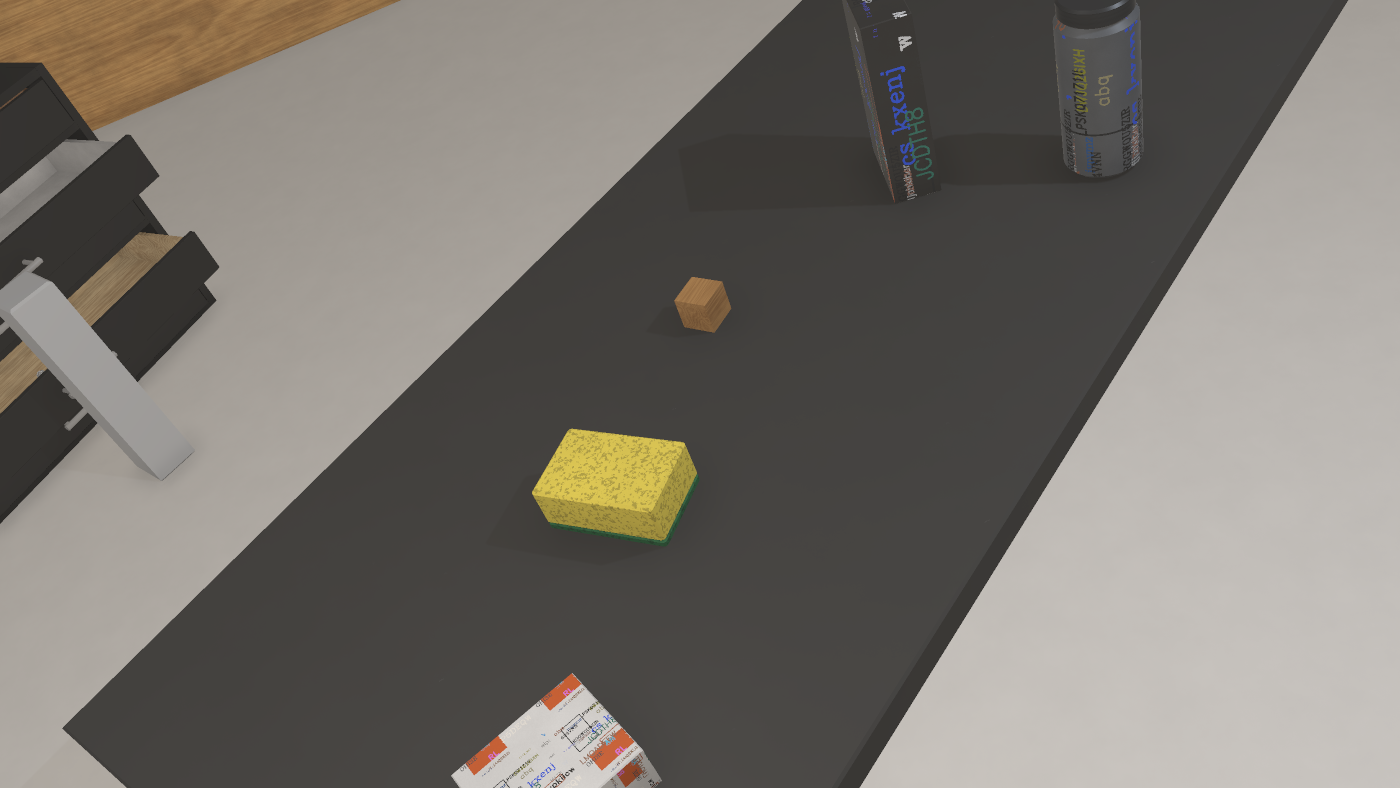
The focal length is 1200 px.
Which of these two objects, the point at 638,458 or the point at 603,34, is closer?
the point at 638,458

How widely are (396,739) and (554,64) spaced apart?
7.137 ft

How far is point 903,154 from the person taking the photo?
97.7cm

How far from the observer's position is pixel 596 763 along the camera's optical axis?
2.200 feet

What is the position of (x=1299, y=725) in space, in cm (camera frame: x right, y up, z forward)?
(61.5, -34.0, 122.8)

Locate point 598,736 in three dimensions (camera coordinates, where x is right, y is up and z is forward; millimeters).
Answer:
(-58, -195, 682)

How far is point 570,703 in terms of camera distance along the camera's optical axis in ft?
2.31

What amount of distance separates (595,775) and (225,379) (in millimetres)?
1750

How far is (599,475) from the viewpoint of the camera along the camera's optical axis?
0.82m

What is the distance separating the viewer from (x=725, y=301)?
37.96 inches

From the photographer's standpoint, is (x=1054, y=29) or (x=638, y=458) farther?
(x=1054, y=29)

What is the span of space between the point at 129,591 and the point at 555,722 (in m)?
1.42

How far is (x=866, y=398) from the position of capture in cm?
86.2

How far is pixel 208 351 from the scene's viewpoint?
7.473 feet

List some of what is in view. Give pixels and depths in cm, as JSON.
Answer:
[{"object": "sponge", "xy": [617, 486], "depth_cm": 81.2}]

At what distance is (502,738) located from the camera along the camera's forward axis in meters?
0.70

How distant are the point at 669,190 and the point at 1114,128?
40.0 centimetres

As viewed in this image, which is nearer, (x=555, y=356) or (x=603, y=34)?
(x=555, y=356)
